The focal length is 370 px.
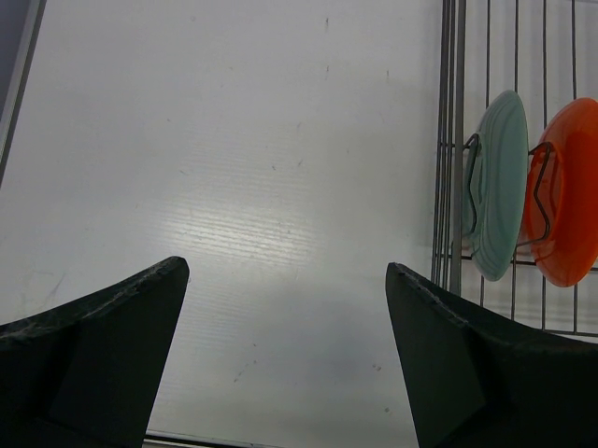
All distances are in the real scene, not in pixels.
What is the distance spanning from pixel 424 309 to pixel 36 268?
379mm

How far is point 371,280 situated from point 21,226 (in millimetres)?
344

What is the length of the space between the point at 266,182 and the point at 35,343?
307 mm

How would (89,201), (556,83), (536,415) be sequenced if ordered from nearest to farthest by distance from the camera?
1. (536,415)
2. (89,201)
3. (556,83)

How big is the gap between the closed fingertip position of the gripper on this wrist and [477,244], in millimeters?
191

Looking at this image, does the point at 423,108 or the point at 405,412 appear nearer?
the point at 405,412

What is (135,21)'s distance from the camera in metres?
0.384

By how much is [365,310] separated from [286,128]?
0.198 meters

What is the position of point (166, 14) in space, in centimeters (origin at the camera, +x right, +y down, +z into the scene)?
(-14.0, -22.6, 38.6)

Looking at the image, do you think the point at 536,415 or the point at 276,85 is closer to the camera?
the point at 536,415

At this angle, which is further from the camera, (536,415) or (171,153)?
(171,153)

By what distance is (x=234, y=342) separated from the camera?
0.346 meters

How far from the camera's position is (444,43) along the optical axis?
1.274 feet

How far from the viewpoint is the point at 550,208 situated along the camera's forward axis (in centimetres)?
27.3

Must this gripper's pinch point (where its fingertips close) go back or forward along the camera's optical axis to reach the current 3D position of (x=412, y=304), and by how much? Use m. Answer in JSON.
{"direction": "back", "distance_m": 0.036}

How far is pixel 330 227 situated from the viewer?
1.189 ft

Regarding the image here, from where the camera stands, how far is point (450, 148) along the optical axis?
37.2cm

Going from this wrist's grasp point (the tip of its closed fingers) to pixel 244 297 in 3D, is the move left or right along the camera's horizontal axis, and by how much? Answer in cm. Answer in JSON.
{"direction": "left", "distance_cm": 4.6}

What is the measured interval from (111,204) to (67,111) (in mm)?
109

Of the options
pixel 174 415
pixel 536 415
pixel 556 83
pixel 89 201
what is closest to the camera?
pixel 536 415

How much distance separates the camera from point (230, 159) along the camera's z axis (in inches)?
14.49

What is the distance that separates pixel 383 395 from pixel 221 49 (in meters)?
0.382

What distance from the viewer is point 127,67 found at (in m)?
0.377

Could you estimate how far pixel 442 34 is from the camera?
39.0 cm

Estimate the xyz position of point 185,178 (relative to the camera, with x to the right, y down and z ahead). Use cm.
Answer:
(-11.3, -4.8, 36.4)

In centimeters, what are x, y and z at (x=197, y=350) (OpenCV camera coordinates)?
(-9.5, 11.6, 34.4)

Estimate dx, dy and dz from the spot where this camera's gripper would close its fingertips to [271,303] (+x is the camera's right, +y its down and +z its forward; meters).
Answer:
(-0.020, 0.056, 0.202)
